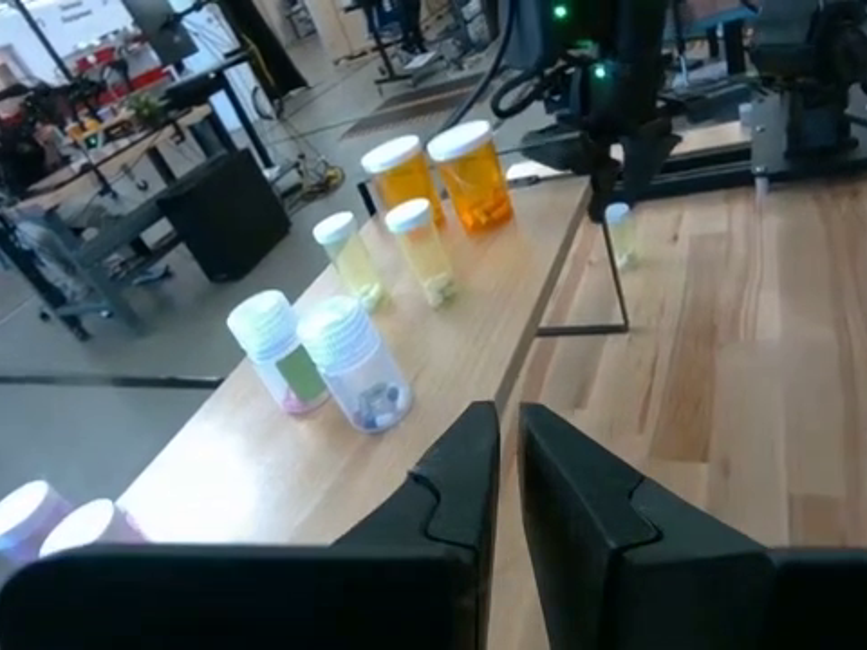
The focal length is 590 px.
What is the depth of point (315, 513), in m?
0.25
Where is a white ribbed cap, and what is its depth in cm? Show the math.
Position in the image: (409, 215)
Endpoints: (385, 223), (430, 208)
Apparent size = √((430 - 385)² + (223 - 208)²) = 47 px
True size ≈ 2.6 cm
Distance = focal length · true size / apparent size = 590 · 2.6 / 47 = 32.6 cm
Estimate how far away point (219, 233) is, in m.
3.03
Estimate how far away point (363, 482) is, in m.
0.26
